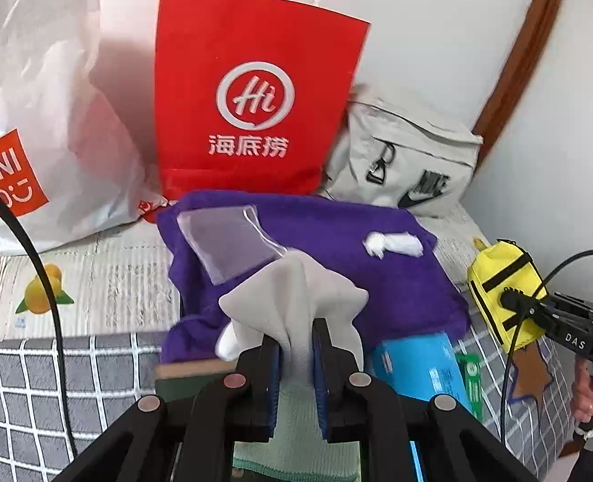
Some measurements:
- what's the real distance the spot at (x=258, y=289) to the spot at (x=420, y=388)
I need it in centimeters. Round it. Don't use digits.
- twenty centimetres
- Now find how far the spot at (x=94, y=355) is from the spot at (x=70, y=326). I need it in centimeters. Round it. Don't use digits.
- six centimetres
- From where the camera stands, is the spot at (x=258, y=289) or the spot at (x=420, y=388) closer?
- the spot at (x=258, y=289)
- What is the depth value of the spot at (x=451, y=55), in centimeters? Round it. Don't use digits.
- forty-two centimetres
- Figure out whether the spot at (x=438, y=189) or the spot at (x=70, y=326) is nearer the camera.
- the spot at (x=70, y=326)
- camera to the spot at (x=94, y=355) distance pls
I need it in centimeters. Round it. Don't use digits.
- nineteen centimetres
